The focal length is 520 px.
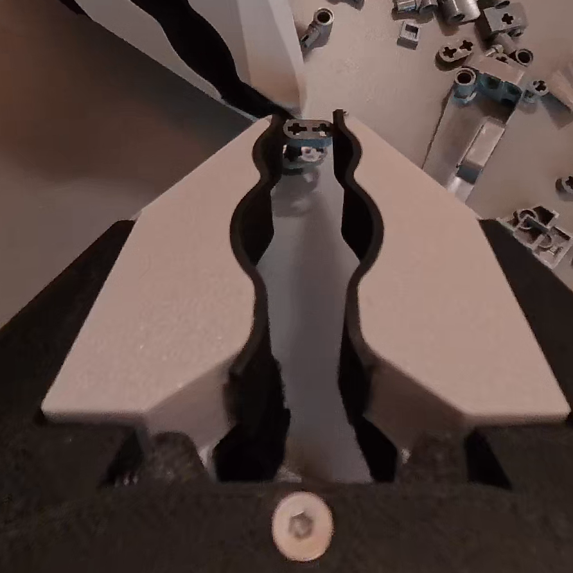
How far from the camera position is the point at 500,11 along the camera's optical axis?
0.565ft

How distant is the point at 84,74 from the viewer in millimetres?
171

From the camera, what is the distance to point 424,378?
7.1cm

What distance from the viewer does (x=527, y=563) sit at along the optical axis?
53mm

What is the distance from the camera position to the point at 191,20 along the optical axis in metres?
0.14

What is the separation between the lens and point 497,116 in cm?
17.6

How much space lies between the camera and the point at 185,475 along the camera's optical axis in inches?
2.50

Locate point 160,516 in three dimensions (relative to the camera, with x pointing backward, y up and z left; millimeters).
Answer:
(-57, -21, 12)

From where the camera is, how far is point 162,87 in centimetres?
17.2

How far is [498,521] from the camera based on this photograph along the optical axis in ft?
0.18

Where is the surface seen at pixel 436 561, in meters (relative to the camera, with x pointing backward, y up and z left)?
(-0.054, -0.023, -0.014)
